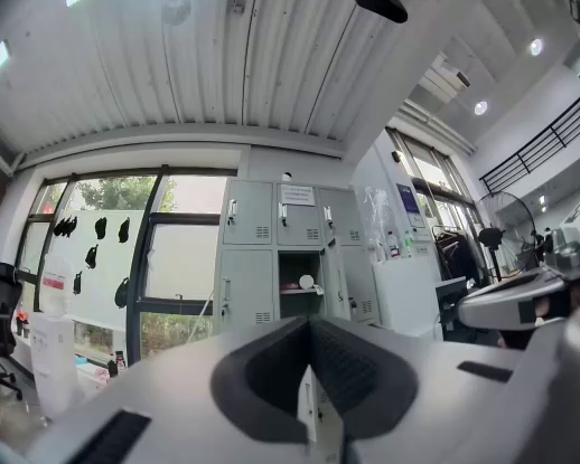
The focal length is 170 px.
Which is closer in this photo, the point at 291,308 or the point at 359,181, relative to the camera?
the point at 291,308

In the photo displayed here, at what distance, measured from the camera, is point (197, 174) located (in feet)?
6.121

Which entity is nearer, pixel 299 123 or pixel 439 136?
pixel 299 123

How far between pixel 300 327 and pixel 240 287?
77.6cm

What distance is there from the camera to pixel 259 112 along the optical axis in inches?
62.94

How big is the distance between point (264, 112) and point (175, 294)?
1.988 m

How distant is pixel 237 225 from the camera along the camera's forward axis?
92.3 cm

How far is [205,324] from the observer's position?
130.1 centimetres

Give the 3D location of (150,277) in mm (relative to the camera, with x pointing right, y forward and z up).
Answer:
(-1301, 1331, -421)

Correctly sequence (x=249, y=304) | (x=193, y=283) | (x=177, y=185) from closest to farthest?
(x=249, y=304) < (x=193, y=283) < (x=177, y=185)

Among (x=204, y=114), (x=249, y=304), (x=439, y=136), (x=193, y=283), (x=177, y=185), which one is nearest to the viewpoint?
(x=249, y=304)

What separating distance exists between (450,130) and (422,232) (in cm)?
469.8

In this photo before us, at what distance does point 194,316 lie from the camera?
1279 mm

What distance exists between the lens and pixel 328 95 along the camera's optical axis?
1434 mm

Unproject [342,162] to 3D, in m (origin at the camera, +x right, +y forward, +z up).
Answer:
(0.647, 1.993, 0.883)

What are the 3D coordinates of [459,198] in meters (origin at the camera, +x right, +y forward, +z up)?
(4.280, 3.085, 0.872)

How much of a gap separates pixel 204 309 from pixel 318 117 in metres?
2.144

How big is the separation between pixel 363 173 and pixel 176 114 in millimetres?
2301

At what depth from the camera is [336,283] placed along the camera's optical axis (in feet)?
2.355

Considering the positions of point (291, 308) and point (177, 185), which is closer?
point (291, 308)

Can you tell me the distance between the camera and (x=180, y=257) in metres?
1.462

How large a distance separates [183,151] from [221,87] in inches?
30.44

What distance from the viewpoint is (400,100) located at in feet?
3.861
